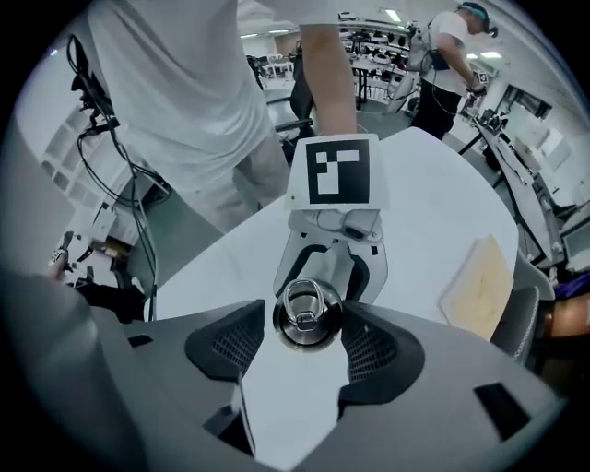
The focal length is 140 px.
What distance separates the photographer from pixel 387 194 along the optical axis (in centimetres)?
8.8

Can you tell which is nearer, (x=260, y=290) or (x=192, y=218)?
(x=260, y=290)

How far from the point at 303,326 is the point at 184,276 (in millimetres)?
304

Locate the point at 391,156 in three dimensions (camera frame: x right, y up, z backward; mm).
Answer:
(246, 209, -311)

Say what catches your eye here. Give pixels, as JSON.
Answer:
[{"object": "beige booklet", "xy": [479, 287]}]

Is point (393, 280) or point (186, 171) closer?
point (393, 280)

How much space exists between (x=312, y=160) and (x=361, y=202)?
0.048 meters

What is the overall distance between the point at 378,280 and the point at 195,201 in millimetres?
478

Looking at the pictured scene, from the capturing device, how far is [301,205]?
0.367 ft

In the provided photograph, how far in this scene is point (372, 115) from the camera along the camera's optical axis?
1.673 m

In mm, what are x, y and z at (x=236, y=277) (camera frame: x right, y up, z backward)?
(-117, -82, -236)

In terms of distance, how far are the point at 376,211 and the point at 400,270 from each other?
0.572 feet

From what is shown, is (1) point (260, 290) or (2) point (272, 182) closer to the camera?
(1) point (260, 290)

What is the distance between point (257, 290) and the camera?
224 mm

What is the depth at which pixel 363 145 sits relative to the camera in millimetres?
84

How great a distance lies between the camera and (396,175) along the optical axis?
0.928 feet

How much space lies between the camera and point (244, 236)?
26.7 cm

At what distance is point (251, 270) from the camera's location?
0.239m
